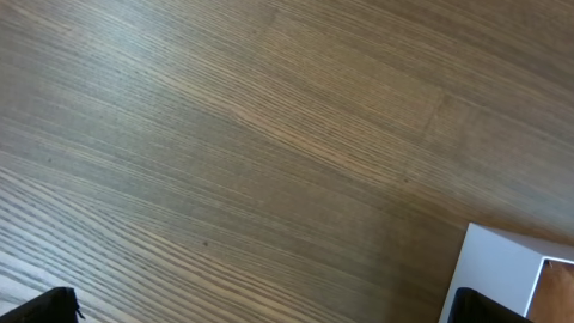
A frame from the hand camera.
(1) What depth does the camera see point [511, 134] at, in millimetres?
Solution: Approx. 359 mm
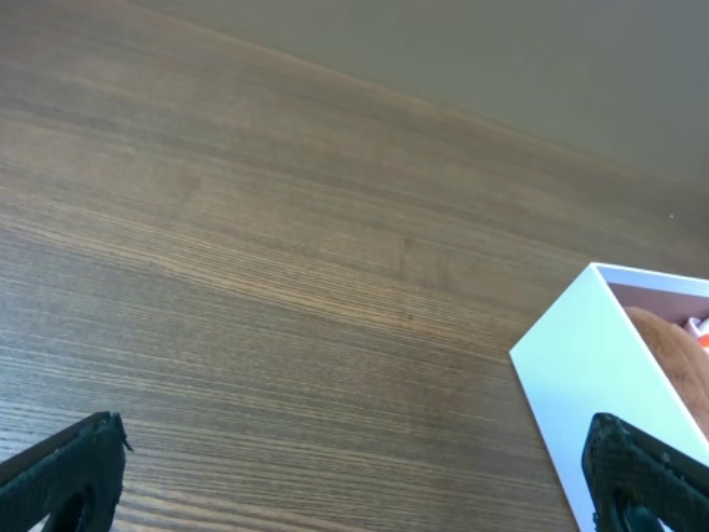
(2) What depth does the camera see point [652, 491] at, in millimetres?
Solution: Approx. 73 mm
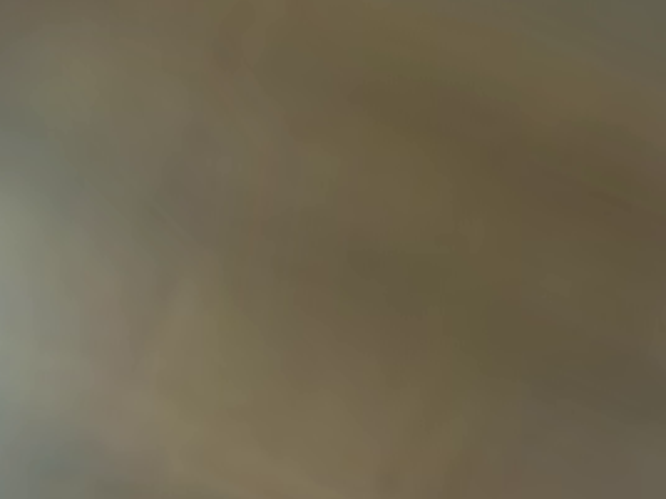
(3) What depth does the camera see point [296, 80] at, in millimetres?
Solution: Approx. 529 mm
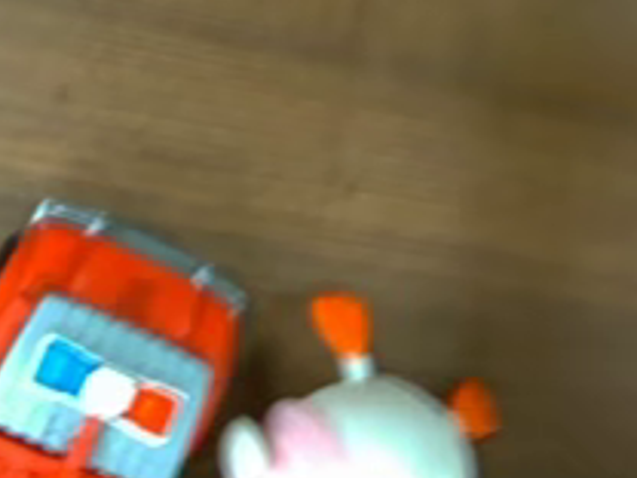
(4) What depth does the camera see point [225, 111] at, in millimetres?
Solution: Approx. 270 mm
